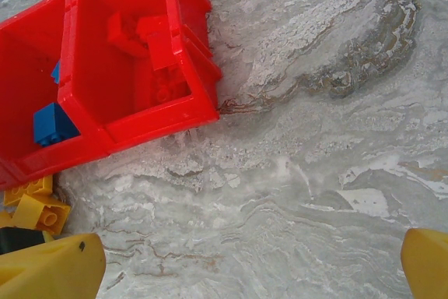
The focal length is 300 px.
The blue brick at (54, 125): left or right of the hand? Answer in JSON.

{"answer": "left"}

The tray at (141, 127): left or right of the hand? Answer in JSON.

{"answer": "left"}

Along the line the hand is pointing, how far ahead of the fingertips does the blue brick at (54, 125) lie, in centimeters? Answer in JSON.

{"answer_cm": 22.9}

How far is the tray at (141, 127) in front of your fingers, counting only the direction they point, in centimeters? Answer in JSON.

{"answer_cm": 17.5}

